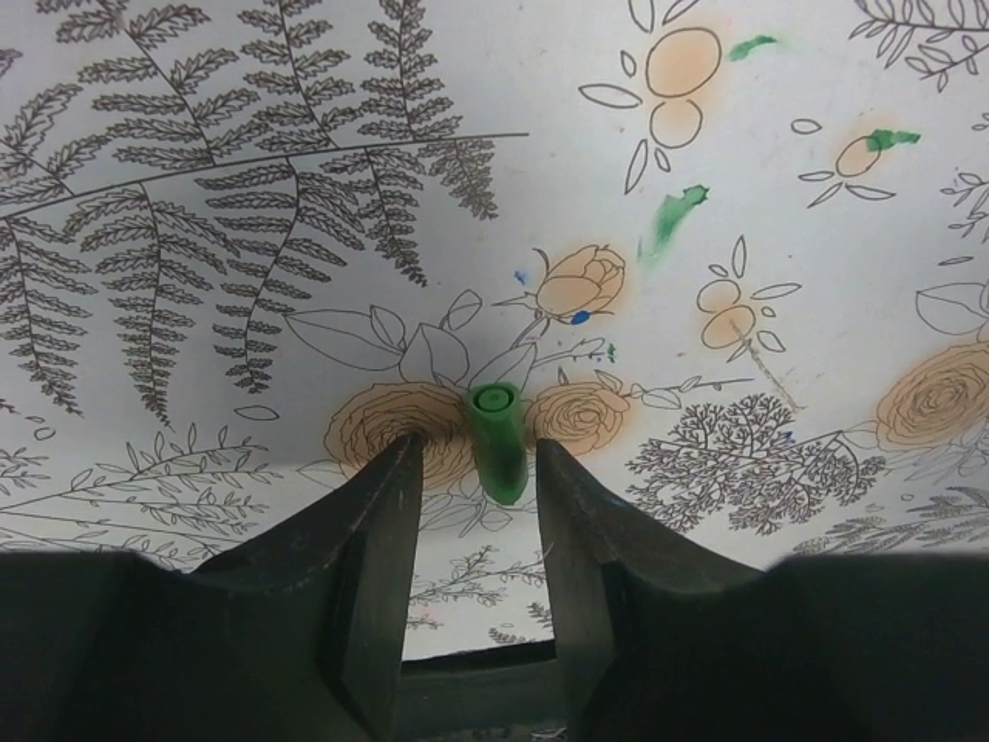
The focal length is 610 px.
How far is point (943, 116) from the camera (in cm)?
11.2
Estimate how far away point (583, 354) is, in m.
0.138
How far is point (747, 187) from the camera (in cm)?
11.6
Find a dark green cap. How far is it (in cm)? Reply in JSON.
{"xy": [496, 439], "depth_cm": 14.2}
